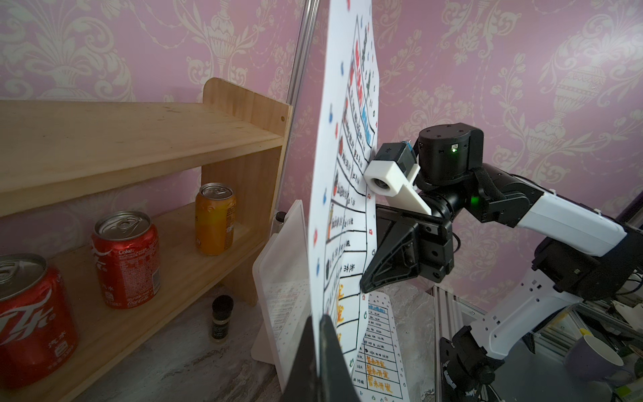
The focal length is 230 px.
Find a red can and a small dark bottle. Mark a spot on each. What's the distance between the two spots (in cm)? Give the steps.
Red can: pixel (126, 235), depth ≈ 26.3 cm
Small dark bottle: pixel (224, 303), depth ≈ 46.8 cm
Offset across the image ≈ 16.7 cm
Depth offset = 46.8 − 26.3 = 20.5 cm
Total distance = √(offset across the image² + depth offset²) = √(16.7² + 20.5²) = 26.4 cm
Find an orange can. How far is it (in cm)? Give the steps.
Location: (215, 204)
Edges: (215, 183), (215, 255)
Size in pixels = 255 − 183 = 72 px
Real size ≈ 12.2 cm
Depth = focal length × real size ÷ size in pixels = 230 × 12.2 ÷ 72 = 39.0 cm
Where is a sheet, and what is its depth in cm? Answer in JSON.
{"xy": [378, 374], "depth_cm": 53.2}
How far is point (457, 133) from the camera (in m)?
0.269
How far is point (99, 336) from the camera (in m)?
0.271
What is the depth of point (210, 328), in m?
0.520
